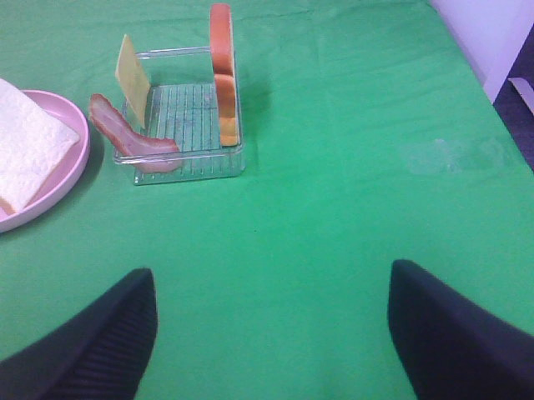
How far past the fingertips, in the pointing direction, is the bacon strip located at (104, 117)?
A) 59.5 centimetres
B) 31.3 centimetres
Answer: B
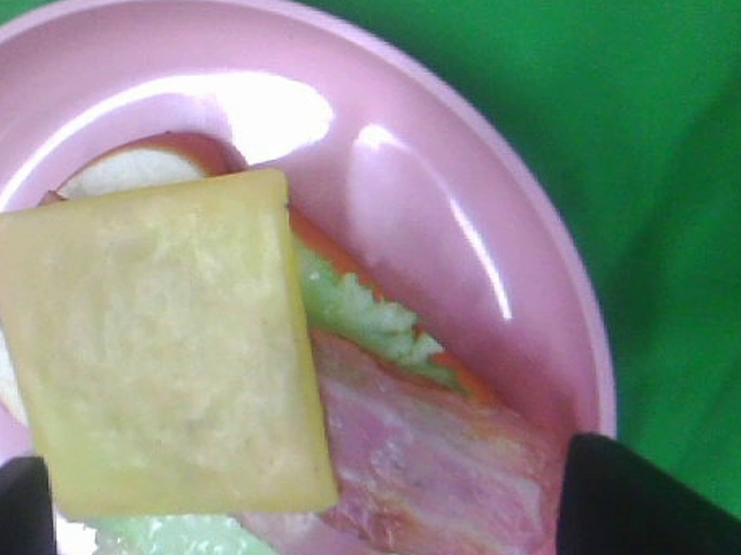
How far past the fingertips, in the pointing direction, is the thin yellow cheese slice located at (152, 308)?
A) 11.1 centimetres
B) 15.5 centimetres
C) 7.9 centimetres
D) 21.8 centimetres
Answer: C
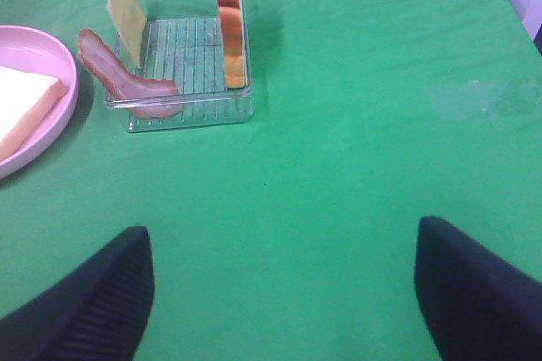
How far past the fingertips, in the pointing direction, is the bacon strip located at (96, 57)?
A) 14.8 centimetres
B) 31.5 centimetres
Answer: B
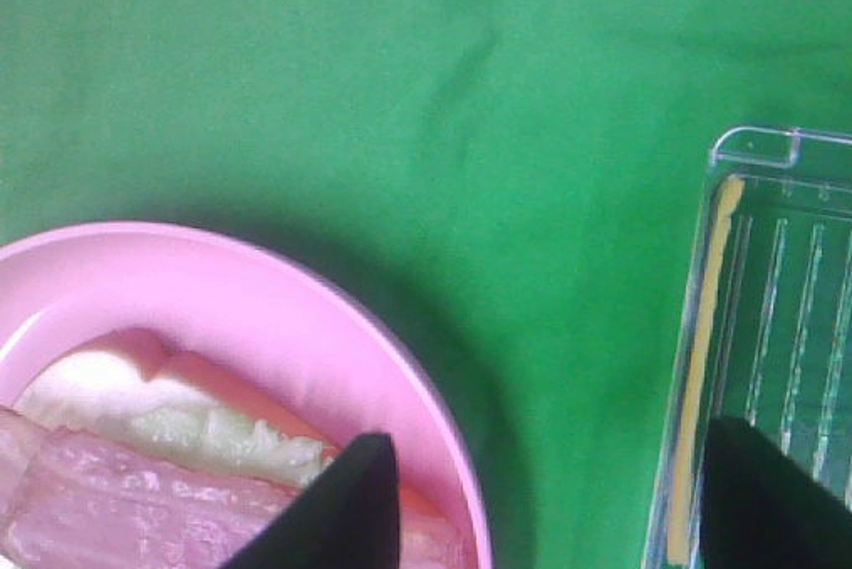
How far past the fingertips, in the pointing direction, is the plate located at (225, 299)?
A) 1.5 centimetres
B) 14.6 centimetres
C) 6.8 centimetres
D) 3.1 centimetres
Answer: B
